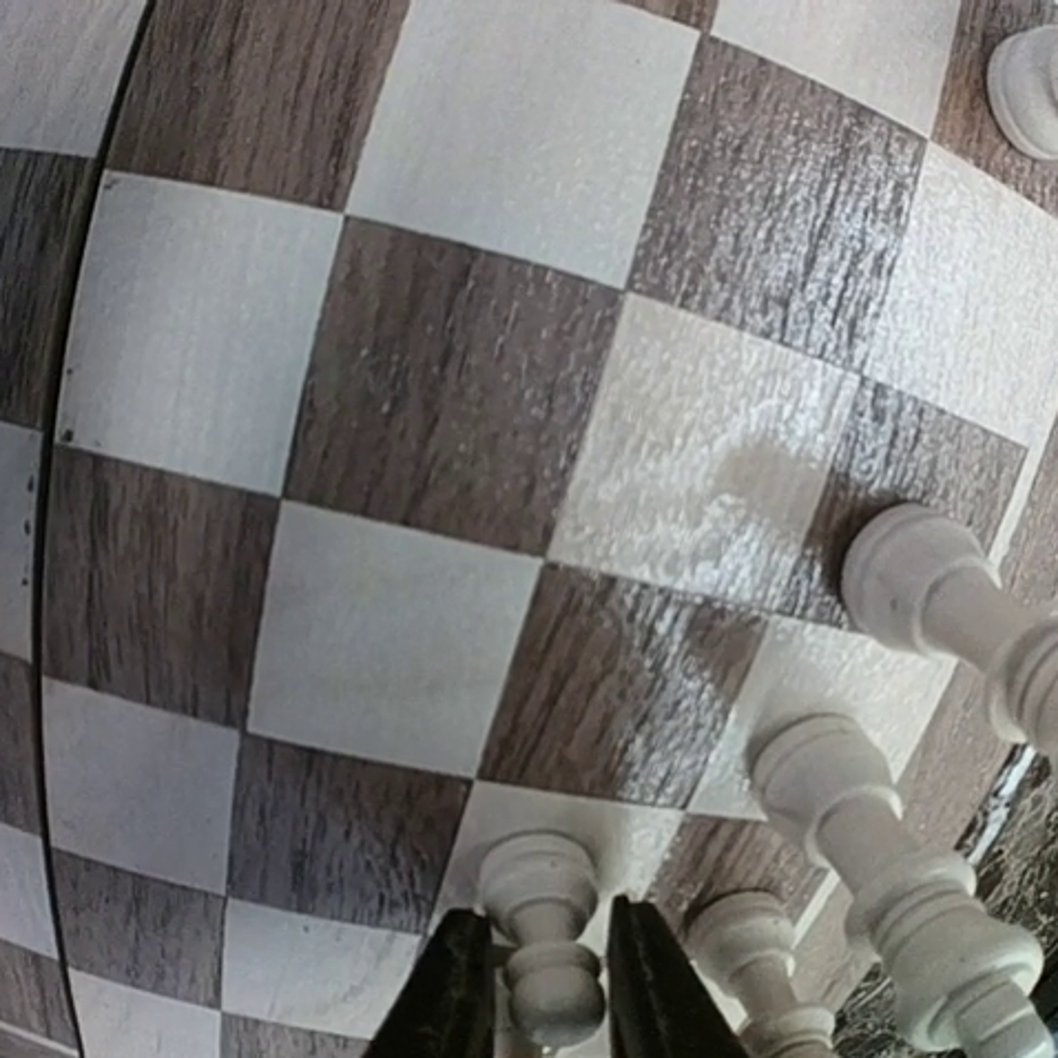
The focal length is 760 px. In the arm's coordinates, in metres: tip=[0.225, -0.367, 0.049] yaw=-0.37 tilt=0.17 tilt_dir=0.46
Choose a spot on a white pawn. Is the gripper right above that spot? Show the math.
White pawn: at (541, 873)
Where the gripper would land: (552, 937)
Offset right in the picture ~ -0.002 m
Offset up in the picture ~ 0.010 m
Picture right, in the arm's axes = (cos(yaw), sin(yaw)) = (cos(-0.37), sin(-0.37)) = (0.932, -0.362)
Picture up, in the arm's axes = (-sin(yaw), cos(yaw)) = (0.362, 0.932)
Move = offset right * picture right + offset up * picture up = -0.002 * (0.932, -0.362) + 0.010 * (0.362, 0.932) = (0.002, 0.010) m
Goal = tip + move = (0.225, -0.367) + (0.002, 0.010) = (0.227, -0.357) m
Distance to move = sqrt(0.002**2 + 0.010**2) = 0.010 m
Lined up (within 0.02 m)? 0.010 < 0.02, so yes
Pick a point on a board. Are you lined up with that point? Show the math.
Board: at (421, 377)
Where the gripper would land: (552, 937)
Offset right in the picture ~ -0.012 m
Offset up in the picture ~ 0.072 m
Picture right, in the arm's axes = (cos(yaw), sin(yaw)) = (cos(-0.37), sin(-0.37)) = (0.932, -0.362)
Picture up, in the arm's axes = (-sin(yaw), cos(yaw)) = (0.362, 0.932)
Move = offset right * picture right + offset up * picture up = -0.012 * (0.932, -0.362) + 0.072 * (0.362, 0.932) = (0.015, 0.071) m
Goal = tip + move = (0.225, -0.367) + (0.015, 0.071) = (0.240, -0.296) m
Distance to move = sqrt(0.015**2 + 0.071**2) = 0.073 m
Lined up (within 0.02 m)? 0.073 >= 0.02, so no
